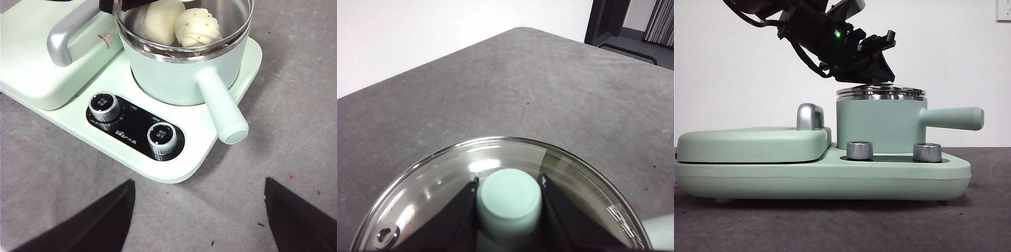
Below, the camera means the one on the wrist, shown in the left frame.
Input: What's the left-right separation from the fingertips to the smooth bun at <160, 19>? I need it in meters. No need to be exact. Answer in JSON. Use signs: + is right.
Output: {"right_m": -0.05}
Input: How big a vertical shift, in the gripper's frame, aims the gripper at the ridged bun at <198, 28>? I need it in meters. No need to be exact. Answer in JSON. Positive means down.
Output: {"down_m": -0.06}
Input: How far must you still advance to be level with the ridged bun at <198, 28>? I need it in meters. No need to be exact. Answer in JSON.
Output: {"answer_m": 0.24}
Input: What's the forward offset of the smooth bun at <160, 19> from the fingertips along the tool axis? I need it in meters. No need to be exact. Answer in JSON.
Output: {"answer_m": 0.25}
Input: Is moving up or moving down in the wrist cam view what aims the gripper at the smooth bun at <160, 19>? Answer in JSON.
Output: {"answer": "up"}
